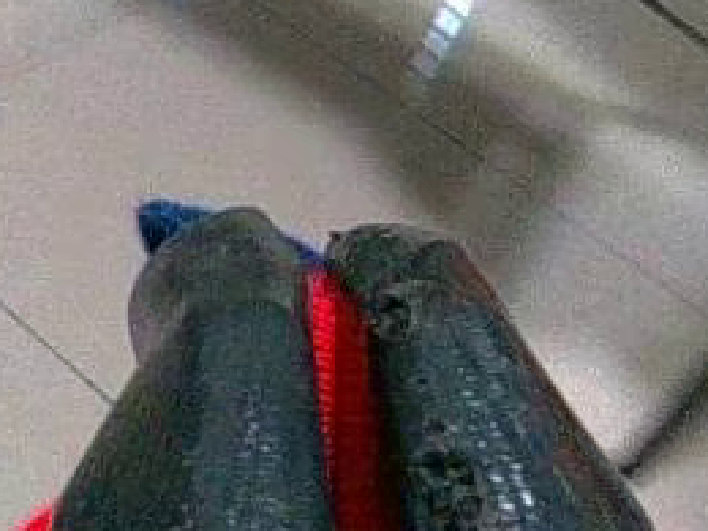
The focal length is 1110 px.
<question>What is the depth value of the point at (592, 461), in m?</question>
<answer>approx. 0.068 m</answer>
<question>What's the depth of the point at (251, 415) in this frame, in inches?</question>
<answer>approx. 2.5 in</answer>
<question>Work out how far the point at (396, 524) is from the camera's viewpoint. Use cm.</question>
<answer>approx. 6.6 cm</answer>
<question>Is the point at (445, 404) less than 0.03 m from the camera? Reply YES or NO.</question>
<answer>NO</answer>
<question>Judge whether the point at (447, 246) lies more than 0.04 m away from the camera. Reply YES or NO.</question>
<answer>YES</answer>
